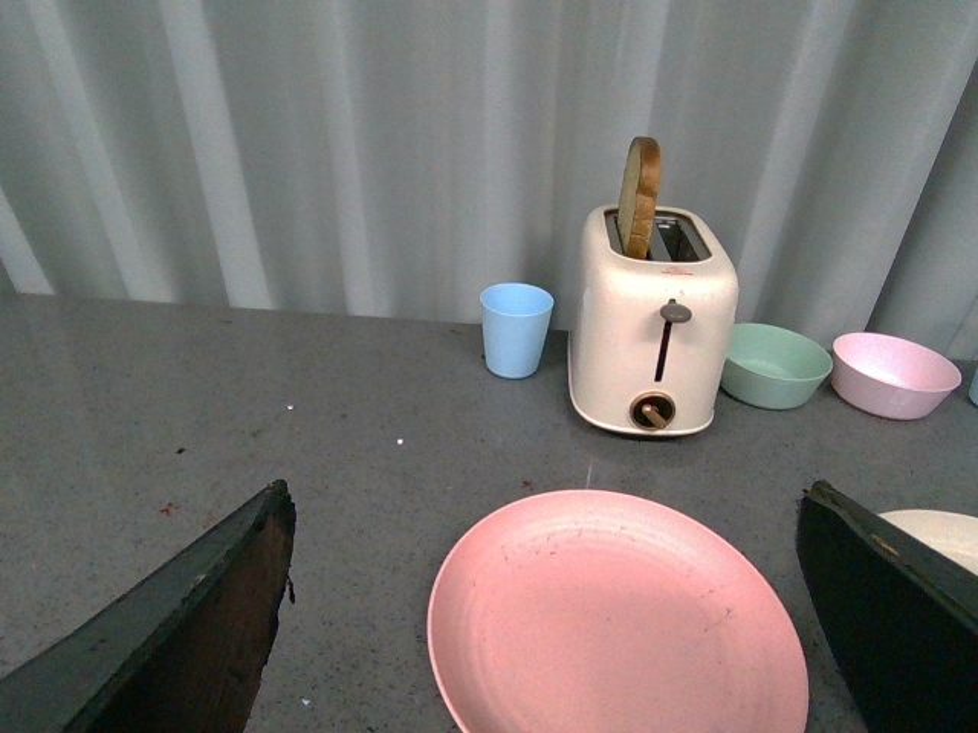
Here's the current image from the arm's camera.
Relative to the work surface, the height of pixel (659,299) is 14.9 centimetres.
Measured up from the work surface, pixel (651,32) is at 33.2 centimetres.
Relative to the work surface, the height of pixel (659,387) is 6.8 centimetres.
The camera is 35.2 centimetres above the work surface.
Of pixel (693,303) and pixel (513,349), pixel (513,349) is lower.
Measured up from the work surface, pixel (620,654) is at 0.0 centimetres.
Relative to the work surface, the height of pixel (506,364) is 2.0 centimetres.
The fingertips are 28.1 centimetres off the work surface.
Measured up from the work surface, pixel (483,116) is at 24.8 centimetres.
